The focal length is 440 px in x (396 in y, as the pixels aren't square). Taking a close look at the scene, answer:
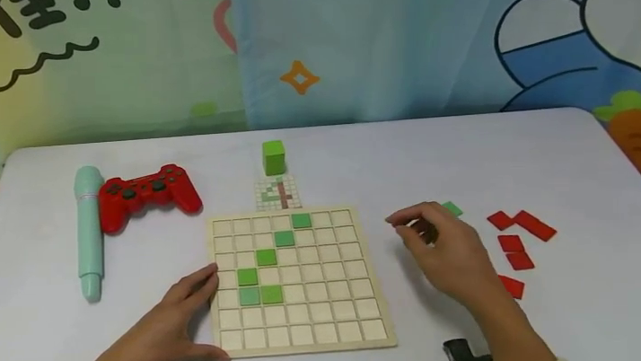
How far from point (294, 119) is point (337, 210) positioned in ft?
0.719

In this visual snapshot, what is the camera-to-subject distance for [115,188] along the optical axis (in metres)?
0.616

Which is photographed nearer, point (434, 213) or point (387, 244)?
point (434, 213)

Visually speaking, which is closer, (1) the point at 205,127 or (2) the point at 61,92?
(2) the point at 61,92

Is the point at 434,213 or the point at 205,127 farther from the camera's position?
the point at 205,127

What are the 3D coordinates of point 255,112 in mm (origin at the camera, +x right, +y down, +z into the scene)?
(-112, -132, 770)

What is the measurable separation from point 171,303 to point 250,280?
0.120m

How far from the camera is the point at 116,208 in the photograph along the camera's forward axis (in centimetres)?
59.7

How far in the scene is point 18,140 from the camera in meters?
0.670

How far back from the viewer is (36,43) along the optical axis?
0.577 meters

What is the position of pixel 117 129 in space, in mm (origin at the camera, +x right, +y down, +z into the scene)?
(-375, -107, 771)

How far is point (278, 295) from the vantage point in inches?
23.14

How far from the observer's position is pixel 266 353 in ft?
1.780

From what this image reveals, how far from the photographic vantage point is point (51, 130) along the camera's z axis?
711mm

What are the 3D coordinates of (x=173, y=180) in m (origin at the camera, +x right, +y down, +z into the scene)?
(-0.215, 0.000, 0.630)

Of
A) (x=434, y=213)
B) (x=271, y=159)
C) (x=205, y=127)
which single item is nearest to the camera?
(x=434, y=213)

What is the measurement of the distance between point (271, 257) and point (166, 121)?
0.353 meters

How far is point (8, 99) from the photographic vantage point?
60.8cm

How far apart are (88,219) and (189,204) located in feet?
0.500

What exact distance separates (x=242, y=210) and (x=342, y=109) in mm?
280

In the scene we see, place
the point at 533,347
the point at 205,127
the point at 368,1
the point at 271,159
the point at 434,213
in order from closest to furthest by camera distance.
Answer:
the point at 533,347 → the point at 434,213 → the point at 368,1 → the point at 271,159 → the point at 205,127

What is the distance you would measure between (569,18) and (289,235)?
0.511 metres

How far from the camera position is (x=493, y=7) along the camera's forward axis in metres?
0.690
